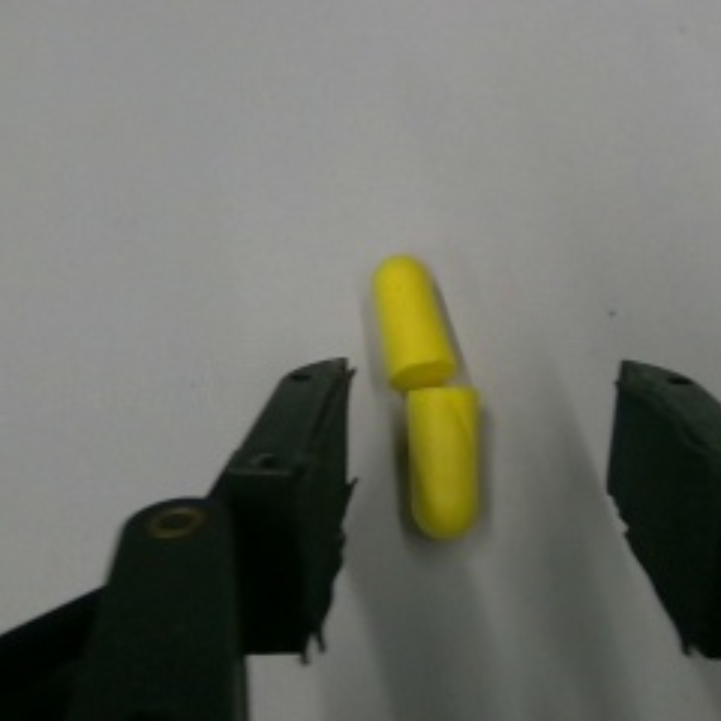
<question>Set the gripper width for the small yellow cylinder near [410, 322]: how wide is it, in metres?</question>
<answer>0.011 m.</answer>
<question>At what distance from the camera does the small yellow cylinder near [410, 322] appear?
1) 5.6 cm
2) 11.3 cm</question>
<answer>2</answer>
